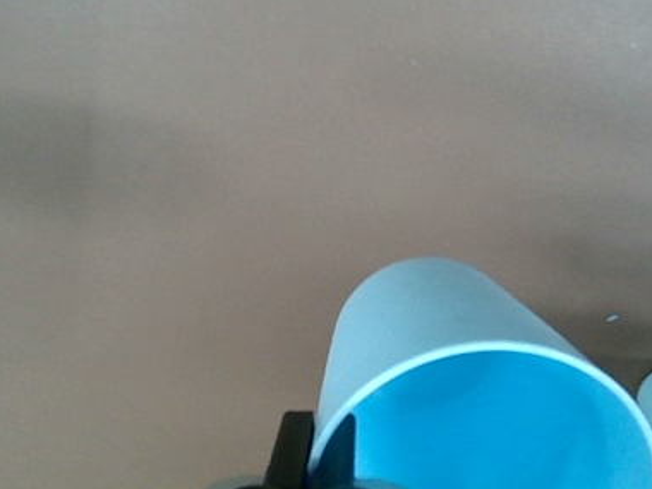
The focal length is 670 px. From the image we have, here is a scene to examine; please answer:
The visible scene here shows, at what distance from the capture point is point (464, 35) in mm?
416

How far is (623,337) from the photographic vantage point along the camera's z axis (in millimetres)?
499

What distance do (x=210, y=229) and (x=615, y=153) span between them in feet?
0.931

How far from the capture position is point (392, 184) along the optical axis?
453mm

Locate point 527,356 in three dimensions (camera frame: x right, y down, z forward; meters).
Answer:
(0.063, 0.035, 0.207)

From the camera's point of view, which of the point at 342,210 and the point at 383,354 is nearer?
the point at 383,354

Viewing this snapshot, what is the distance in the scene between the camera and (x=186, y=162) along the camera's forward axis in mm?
446

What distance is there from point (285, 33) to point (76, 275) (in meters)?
0.223

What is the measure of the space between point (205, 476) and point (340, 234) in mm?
233

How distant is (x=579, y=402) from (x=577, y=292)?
1.089 feet

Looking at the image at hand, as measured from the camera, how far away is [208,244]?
0.468m

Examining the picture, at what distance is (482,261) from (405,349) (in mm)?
350

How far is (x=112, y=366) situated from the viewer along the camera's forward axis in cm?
50.3

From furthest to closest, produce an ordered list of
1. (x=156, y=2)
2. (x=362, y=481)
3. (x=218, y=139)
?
(x=218, y=139)
(x=156, y=2)
(x=362, y=481)

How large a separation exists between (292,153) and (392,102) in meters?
0.074

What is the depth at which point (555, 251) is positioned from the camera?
472 mm

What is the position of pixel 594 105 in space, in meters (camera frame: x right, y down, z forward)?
(0.180, -0.093, 0.433)

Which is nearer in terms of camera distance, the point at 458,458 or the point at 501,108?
the point at 458,458

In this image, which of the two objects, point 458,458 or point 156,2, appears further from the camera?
point 156,2

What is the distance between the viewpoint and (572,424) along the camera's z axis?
0.176 m

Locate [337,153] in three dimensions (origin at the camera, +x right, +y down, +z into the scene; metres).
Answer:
(0.008, -0.061, 0.445)

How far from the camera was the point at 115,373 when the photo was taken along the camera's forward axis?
506 millimetres

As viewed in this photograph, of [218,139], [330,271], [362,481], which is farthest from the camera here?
[330,271]
